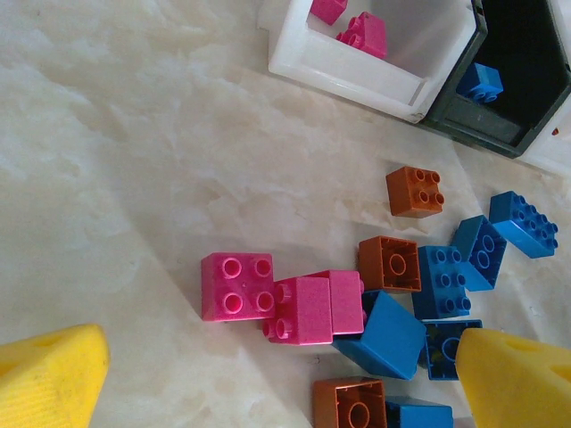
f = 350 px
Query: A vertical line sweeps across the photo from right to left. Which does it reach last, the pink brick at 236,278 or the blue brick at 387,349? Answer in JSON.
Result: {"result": "the pink brick"}
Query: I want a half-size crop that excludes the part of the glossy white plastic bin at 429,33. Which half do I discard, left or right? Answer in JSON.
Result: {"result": "right"}
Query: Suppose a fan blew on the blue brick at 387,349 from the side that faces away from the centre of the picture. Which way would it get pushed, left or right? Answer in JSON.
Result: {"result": "left"}
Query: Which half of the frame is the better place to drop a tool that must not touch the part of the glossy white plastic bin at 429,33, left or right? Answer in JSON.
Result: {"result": "left"}
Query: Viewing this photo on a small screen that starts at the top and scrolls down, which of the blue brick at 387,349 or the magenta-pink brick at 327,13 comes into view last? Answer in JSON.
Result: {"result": "the blue brick"}
